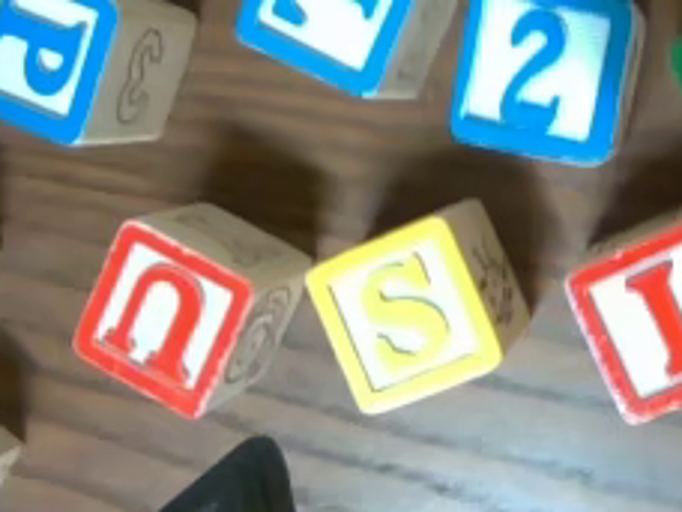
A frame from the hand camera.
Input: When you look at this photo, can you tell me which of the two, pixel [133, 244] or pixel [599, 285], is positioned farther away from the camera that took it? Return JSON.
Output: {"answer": "pixel [133, 244]"}
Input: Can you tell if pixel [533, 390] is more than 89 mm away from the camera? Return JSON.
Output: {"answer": true}
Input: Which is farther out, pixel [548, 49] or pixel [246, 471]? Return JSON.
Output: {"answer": "pixel [548, 49]"}
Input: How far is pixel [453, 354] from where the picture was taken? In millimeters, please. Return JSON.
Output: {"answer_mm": 183}
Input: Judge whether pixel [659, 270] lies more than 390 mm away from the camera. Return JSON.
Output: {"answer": false}
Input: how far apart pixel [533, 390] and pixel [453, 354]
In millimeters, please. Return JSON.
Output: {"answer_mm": 35}
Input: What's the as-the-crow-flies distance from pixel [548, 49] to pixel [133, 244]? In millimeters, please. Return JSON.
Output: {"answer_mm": 90}
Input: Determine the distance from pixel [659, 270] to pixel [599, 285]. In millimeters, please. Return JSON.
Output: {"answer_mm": 11}
